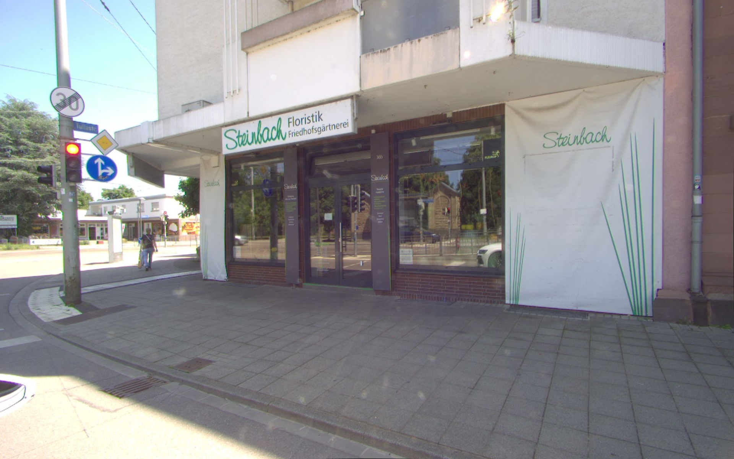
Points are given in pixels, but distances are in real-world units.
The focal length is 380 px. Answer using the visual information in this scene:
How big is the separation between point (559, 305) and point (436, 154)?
4622mm

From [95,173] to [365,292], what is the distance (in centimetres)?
642

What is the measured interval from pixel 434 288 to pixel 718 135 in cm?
451

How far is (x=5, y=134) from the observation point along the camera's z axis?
150 ft

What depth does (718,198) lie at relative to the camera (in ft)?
16.1

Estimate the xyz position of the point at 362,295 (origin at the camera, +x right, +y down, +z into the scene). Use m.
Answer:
(-0.09, 1.15, 7.62)

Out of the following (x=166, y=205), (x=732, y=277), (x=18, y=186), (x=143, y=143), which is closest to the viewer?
(x=732, y=277)

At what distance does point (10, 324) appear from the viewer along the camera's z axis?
6614 mm

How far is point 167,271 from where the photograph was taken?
1310 centimetres

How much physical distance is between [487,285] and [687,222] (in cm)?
285

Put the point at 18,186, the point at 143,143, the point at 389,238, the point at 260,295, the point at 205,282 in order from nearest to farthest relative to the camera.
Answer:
the point at 389,238
the point at 260,295
the point at 143,143
the point at 205,282
the point at 18,186

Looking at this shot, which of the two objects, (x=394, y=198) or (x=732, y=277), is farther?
(x=394, y=198)

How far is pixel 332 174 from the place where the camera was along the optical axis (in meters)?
9.75

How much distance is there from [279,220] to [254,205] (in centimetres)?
95

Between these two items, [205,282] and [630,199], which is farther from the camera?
[205,282]

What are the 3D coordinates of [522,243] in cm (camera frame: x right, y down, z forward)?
(254, 11, 616)

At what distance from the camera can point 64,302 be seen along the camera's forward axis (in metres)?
8.20

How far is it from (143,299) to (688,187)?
9854 mm

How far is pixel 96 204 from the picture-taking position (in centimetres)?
6926

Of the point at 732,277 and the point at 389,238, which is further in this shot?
the point at 389,238

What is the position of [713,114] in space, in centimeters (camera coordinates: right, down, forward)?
(455, -153, 493)

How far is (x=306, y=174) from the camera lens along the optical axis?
338 inches

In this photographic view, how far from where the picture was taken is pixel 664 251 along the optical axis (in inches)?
205
